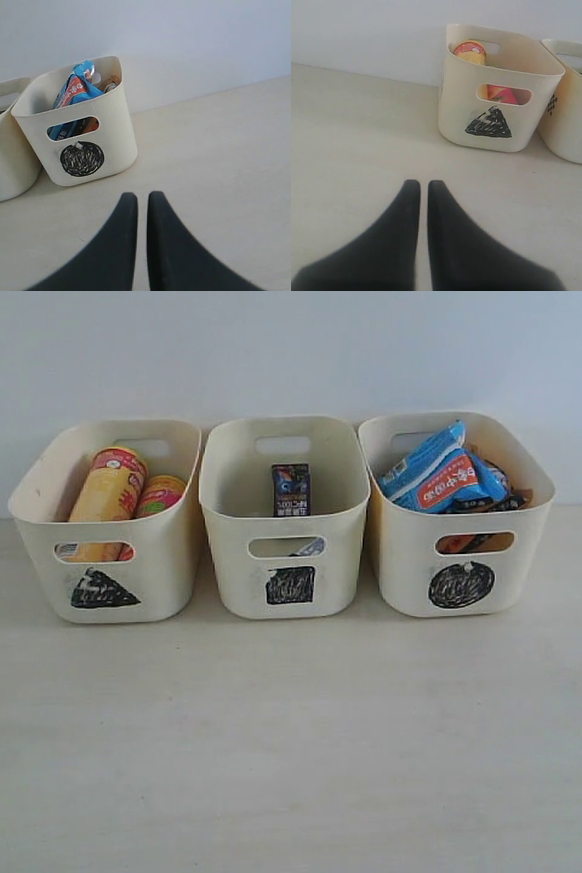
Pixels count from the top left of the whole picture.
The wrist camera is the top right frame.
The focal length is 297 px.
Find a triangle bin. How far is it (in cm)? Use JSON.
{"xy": [460, 97], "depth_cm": 43.9}
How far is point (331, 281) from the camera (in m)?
0.052
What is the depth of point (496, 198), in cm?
39.8
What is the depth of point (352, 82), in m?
0.641
